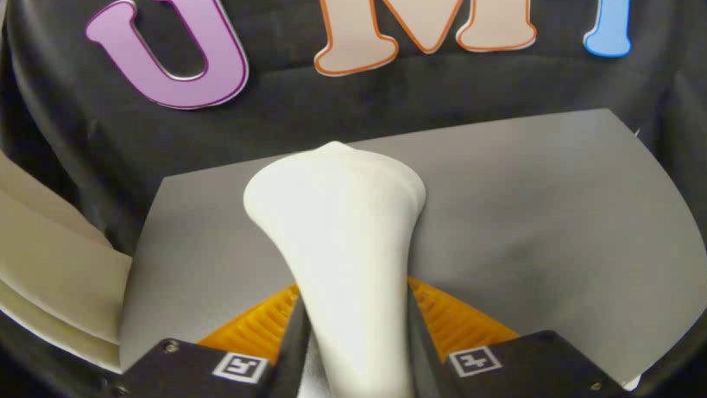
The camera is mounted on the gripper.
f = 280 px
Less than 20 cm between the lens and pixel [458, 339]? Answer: yep
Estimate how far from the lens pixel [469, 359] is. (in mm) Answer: 70 mm
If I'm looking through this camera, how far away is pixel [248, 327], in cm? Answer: 10.3 cm
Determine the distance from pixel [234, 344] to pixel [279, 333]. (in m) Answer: 0.021 m
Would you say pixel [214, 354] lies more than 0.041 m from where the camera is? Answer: yep
